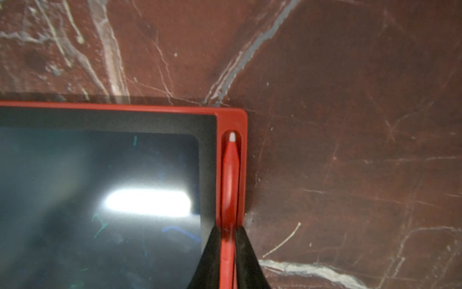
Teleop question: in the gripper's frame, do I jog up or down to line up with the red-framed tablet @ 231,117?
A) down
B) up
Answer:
B
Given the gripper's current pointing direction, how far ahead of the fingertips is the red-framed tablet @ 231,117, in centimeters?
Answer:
1.4 cm
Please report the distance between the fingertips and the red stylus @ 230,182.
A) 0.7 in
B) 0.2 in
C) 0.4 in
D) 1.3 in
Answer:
D
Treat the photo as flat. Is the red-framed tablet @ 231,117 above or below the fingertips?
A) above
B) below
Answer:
A
